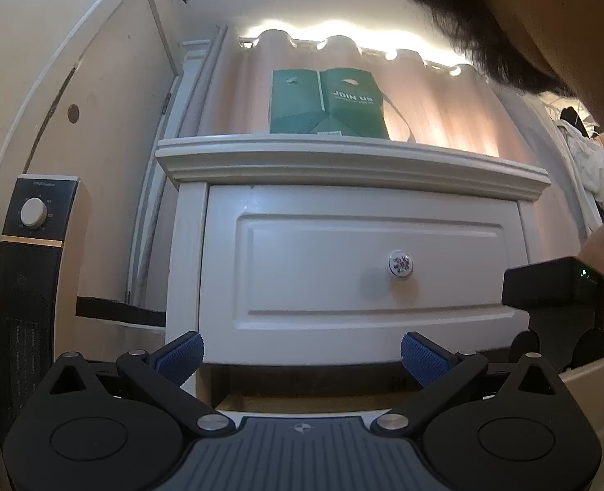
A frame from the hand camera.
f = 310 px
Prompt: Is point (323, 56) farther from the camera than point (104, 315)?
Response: Yes

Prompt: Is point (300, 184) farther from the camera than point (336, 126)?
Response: No

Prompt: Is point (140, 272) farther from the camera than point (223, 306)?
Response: Yes

